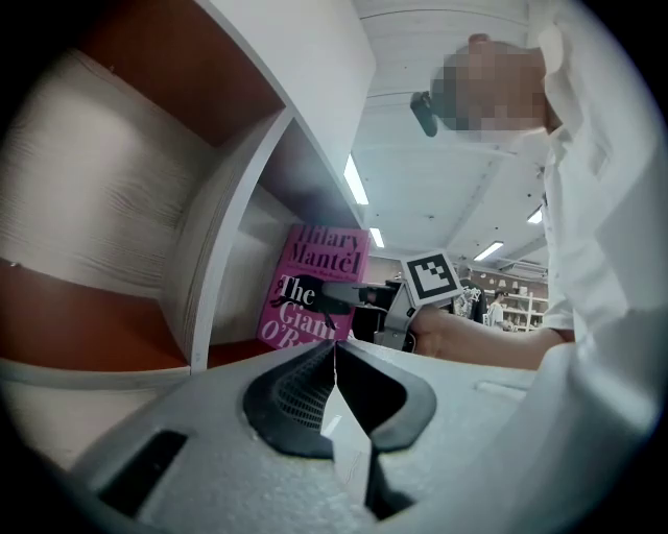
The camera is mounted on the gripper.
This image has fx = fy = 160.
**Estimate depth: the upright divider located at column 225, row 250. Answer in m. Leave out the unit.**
0.083

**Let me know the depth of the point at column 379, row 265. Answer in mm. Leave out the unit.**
4773

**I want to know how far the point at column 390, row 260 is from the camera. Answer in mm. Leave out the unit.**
4700

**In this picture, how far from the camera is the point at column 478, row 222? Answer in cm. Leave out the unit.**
241.5

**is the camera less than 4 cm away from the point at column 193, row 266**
no

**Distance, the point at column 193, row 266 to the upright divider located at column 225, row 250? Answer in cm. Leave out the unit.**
3.0

